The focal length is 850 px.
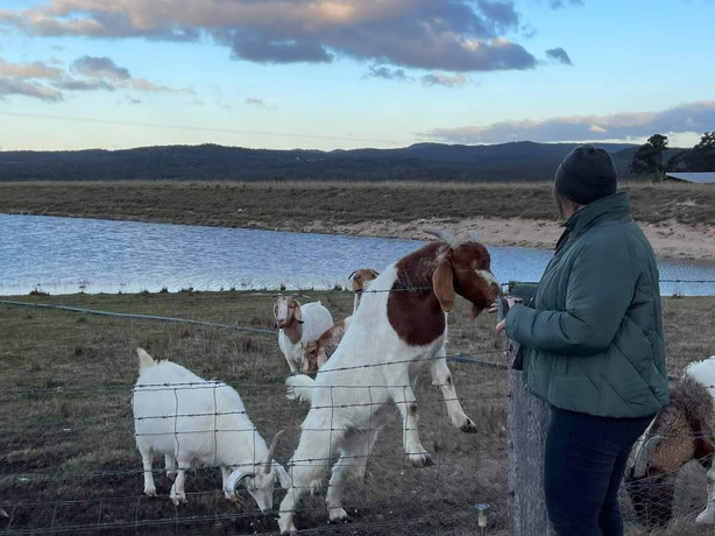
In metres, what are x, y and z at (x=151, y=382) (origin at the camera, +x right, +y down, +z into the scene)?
(-1.85, 1.03, 7.78)

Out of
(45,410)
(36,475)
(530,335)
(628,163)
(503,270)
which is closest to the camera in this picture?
(530,335)

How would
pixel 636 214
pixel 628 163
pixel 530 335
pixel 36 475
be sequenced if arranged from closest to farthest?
pixel 530 335, pixel 36 475, pixel 636 214, pixel 628 163

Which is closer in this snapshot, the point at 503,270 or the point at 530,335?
the point at 530,335

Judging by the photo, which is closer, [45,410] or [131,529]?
[131,529]

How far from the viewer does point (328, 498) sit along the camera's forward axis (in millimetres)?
6395

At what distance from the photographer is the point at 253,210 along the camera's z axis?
56.7 metres

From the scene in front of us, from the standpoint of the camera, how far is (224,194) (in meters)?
64.5

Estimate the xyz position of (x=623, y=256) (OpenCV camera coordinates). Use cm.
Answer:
(109, -5, 346)

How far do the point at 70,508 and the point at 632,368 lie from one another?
4.96 metres

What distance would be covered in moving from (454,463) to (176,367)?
2709 millimetres

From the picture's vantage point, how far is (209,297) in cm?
2093

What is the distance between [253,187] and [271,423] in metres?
59.5

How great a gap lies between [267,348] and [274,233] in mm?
33460

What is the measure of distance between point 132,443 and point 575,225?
623cm

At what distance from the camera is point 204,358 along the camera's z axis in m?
12.8

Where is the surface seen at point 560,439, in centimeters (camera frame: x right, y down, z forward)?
(89, 75, 372)

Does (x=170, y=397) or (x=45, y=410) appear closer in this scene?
(x=170, y=397)

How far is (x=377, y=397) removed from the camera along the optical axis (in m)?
5.87

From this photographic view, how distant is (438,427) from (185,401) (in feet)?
9.62

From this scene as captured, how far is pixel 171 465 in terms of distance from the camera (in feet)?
25.5

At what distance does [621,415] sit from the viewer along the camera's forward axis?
11.6 feet

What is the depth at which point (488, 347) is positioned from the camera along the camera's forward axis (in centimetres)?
1301
